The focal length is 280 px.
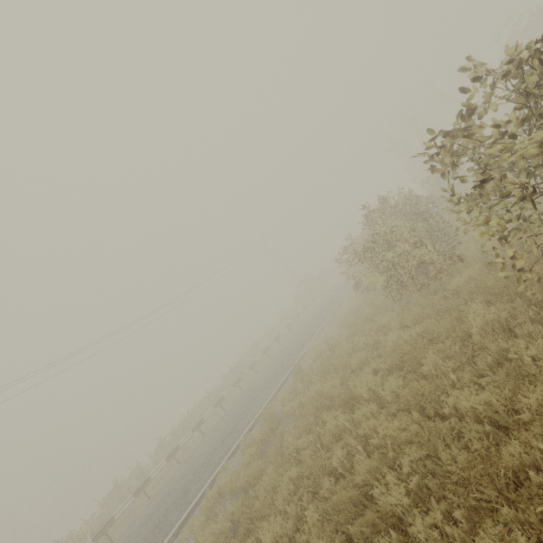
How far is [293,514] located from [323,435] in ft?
6.31

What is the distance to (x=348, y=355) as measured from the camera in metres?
9.74

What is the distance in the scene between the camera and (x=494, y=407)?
141 inches

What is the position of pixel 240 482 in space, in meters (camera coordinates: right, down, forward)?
(-0.77, 5.33, 7.00)

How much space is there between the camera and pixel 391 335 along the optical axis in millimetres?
7735

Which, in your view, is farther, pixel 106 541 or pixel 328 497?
pixel 106 541

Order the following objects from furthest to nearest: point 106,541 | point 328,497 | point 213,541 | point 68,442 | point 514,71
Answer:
point 68,442 → point 106,541 → point 213,541 → point 328,497 → point 514,71

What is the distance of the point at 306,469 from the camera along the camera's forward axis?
5385 mm

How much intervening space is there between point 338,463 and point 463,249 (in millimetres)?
7686

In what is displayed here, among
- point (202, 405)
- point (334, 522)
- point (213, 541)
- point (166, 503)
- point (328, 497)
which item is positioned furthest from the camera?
point (202, 405)

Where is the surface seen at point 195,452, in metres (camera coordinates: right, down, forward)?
(-3.96, 9.49, 14.48)

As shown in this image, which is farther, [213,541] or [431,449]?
[213,541]

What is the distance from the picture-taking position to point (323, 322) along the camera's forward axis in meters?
18.1

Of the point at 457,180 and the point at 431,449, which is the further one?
the point at 457,180

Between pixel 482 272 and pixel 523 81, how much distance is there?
14.6 ft

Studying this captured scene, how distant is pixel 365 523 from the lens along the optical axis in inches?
138

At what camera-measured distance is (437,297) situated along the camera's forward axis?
7.81 m

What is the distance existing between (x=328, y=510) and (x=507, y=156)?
5.58m

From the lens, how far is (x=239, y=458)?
975 cm

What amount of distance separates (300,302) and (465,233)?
3482cm

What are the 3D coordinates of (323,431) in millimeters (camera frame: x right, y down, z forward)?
(1162, 3540, 6148)
